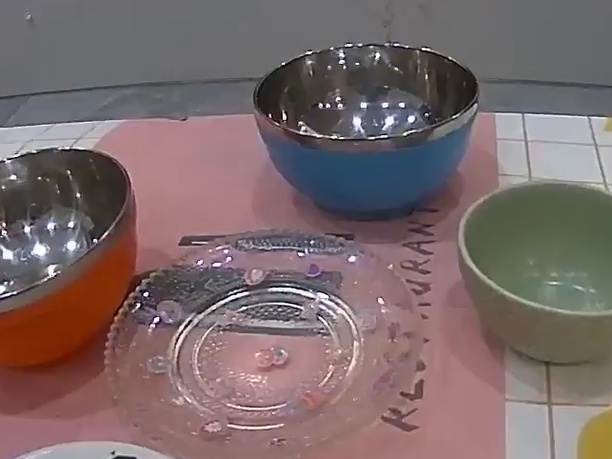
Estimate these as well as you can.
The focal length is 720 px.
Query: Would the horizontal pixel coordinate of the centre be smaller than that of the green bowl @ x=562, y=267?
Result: yes
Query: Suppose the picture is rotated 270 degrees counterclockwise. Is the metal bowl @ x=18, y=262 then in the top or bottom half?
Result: top
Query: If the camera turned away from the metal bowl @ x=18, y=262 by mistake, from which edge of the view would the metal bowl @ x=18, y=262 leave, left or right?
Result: left
